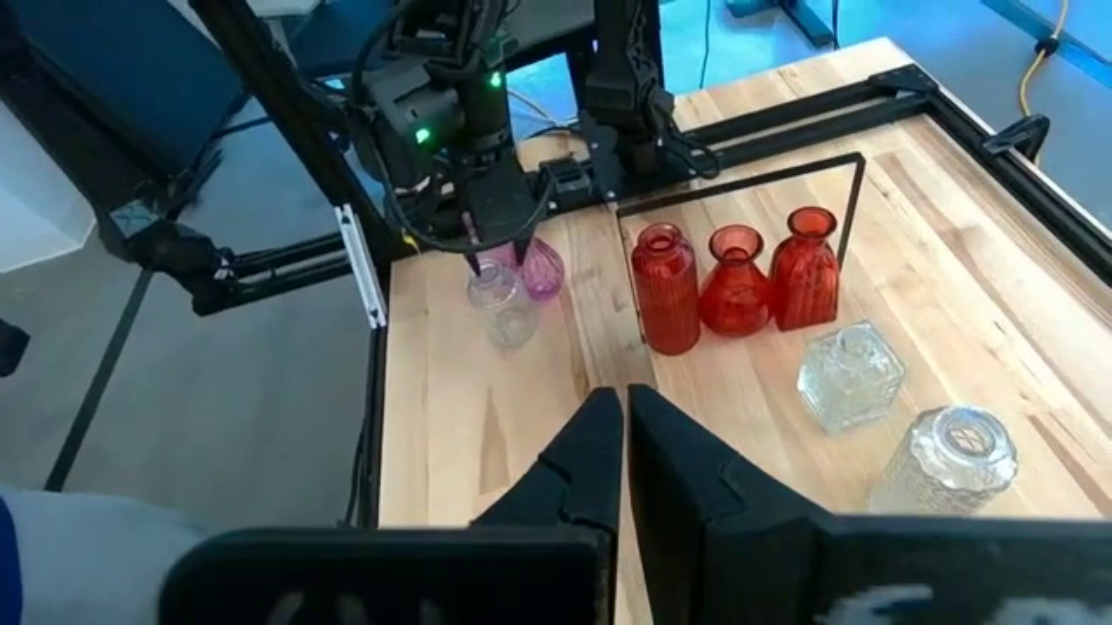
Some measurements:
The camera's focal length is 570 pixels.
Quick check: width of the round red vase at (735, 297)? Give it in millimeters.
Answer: around 53 mm
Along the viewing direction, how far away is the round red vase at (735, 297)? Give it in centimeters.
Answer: around 48.4 cm
